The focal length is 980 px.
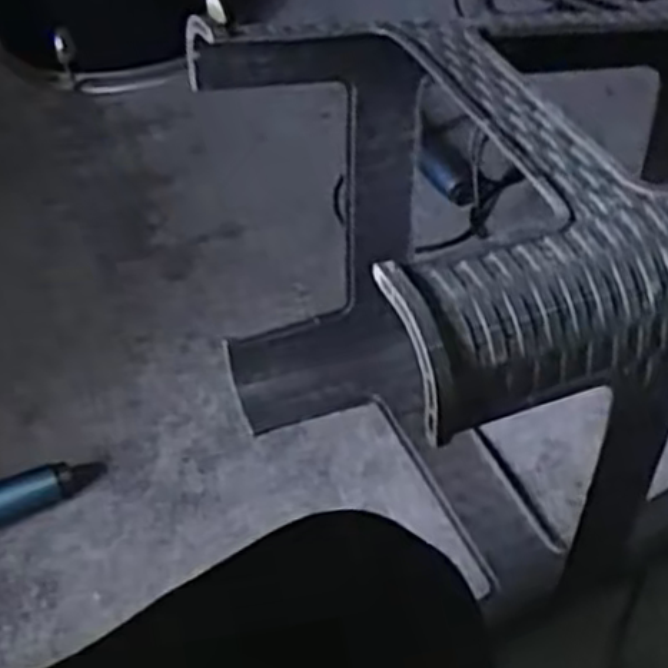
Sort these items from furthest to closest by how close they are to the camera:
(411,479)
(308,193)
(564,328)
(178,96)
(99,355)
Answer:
1. (178,96)
2. (308,193)
3. (99,355)
4. (411,479)
5. (564,328)

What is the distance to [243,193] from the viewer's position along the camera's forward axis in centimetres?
108.6

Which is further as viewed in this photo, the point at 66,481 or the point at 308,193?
the point at 308,193

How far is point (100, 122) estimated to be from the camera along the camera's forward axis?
1.232 meters

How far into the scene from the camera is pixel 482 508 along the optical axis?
771 millimetres

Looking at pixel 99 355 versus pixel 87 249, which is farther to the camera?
pixel 87 249

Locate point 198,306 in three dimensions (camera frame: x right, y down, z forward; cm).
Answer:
(-13.3, -2.5, 99.5)

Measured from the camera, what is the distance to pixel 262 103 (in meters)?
1.195

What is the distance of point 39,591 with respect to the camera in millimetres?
764

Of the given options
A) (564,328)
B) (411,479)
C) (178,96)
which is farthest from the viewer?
(178,96)

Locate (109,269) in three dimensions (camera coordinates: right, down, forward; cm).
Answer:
(-23.0, -6.4, 104.5)

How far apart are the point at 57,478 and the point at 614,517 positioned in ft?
1.540

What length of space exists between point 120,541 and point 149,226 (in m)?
0.397

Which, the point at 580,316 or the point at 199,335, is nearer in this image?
the point at 580,316

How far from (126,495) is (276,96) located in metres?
0.560

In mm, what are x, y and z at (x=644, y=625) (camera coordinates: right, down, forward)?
(224, 211, 680)

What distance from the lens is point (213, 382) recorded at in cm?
92.2

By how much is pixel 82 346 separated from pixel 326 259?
25.2cm

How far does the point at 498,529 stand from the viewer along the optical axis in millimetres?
758

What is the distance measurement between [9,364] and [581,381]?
637 millimetres

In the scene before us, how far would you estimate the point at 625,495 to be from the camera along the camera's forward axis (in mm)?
558

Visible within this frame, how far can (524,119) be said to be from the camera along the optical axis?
575 mm

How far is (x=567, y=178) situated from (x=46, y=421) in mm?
586
